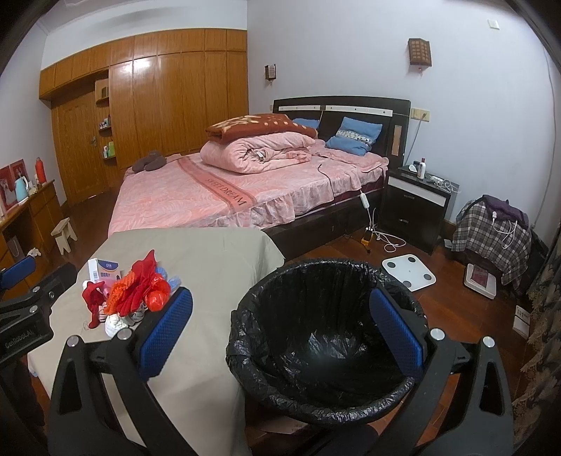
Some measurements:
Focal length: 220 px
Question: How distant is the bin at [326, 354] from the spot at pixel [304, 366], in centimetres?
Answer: 6 cm

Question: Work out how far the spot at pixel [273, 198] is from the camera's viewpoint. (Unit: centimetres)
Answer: 106 cm

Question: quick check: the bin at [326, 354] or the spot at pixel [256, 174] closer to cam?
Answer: the bin at [326, 354]

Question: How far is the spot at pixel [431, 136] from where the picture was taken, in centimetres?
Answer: 124 cm

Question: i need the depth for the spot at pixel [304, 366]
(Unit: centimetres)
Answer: 39 cm

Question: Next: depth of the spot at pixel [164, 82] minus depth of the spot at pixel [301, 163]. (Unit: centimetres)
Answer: 83 cm

